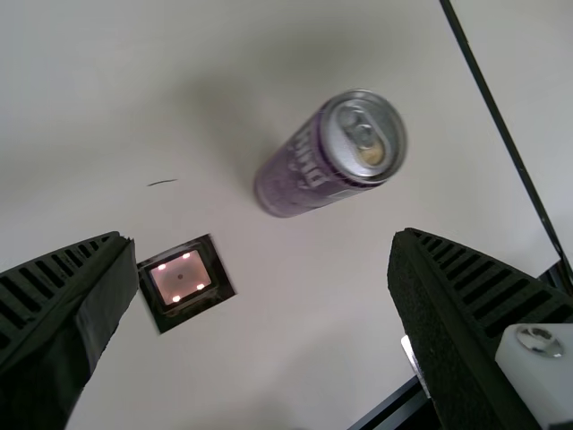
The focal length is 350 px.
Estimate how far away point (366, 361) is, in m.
0.34
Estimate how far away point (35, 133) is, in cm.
27.2
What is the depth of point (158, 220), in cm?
29.5
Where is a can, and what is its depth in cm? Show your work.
Location: (309, 166)
Edge pixels: (299, 129), (362, 192)
Apparent size = √((362 − 299)² + (192 − 129)²) = 89 px
True size ≈ 5.6 cm
Distance from the camera = focal length × true size ÷ apparent size = 350 × 5.6 ÷ 89 = 22.0 cm
